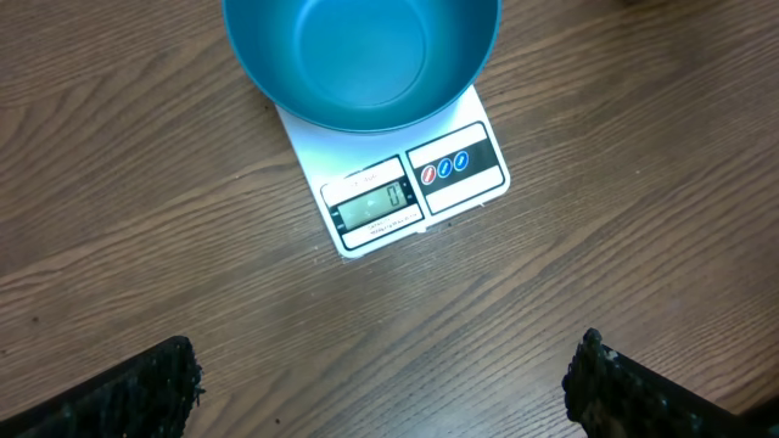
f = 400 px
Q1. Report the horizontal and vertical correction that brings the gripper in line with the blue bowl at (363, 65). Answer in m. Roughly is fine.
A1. 0.02 metres to the left and 0.04 metres up

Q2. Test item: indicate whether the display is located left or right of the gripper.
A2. Left

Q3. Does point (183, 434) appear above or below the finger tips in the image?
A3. Below

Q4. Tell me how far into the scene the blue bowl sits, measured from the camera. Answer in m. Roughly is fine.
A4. 0.31 metres

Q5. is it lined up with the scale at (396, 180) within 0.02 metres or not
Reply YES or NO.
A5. NO

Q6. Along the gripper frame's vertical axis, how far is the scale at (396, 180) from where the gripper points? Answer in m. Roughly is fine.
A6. 0.04 metres down

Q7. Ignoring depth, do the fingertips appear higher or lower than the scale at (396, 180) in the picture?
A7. Lower

